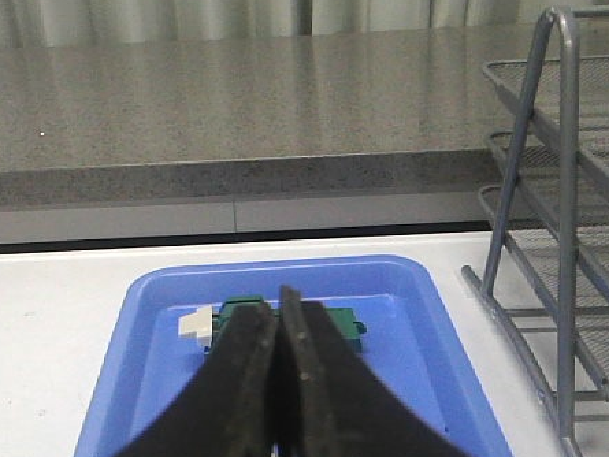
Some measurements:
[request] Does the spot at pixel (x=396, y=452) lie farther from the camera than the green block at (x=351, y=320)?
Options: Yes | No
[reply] No
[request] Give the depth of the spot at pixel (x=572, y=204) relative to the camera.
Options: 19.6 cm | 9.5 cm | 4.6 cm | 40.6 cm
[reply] 40.6 cm
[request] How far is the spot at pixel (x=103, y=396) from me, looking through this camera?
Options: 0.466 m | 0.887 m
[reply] 0.466 m
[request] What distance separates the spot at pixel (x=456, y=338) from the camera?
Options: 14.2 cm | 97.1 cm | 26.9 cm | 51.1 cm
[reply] 51.1 cm
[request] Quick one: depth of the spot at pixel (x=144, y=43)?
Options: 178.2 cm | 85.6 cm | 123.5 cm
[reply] 123.5 cm
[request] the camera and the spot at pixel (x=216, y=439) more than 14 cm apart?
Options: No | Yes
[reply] No
